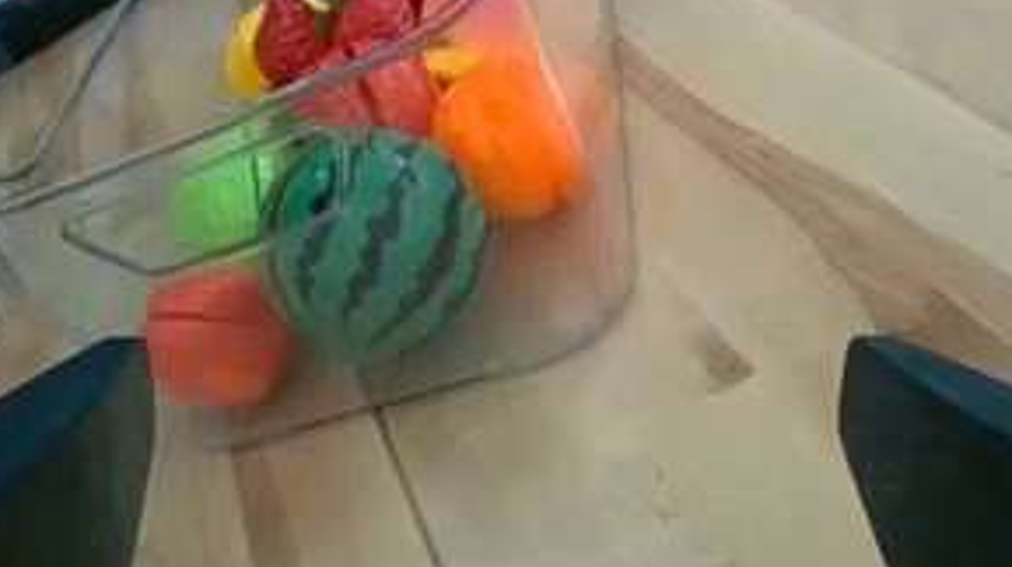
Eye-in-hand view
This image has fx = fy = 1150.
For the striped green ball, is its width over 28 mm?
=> Yes
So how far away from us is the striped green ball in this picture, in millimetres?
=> 288 mm
